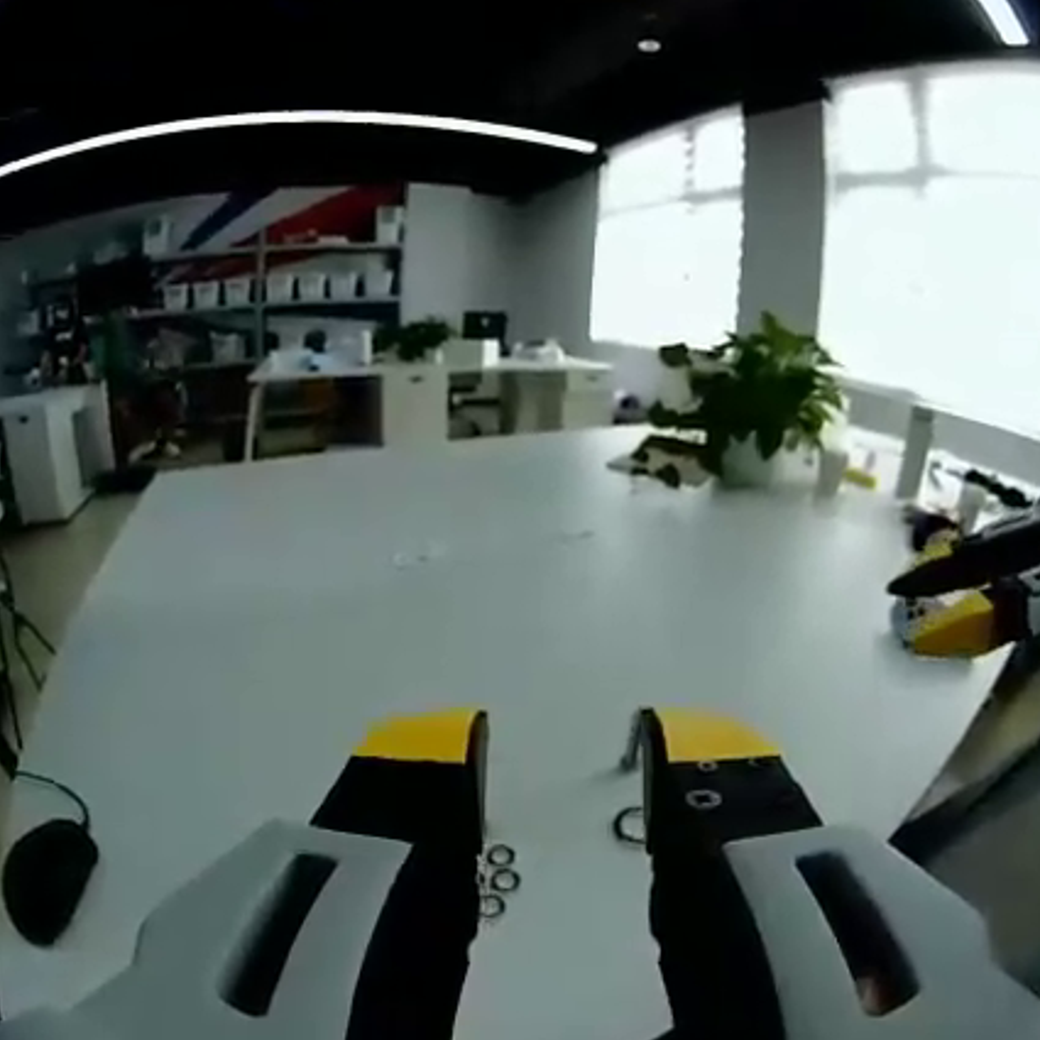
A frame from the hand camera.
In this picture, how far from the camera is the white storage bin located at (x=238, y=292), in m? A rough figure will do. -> Approximately 4.13 meters.
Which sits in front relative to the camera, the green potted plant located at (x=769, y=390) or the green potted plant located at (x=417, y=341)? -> The green potted plant located at (x=769, y=390).
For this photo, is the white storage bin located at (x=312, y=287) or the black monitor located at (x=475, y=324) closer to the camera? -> The black monitor.
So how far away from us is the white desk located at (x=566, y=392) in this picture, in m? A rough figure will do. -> Approximately 3.44 meters.
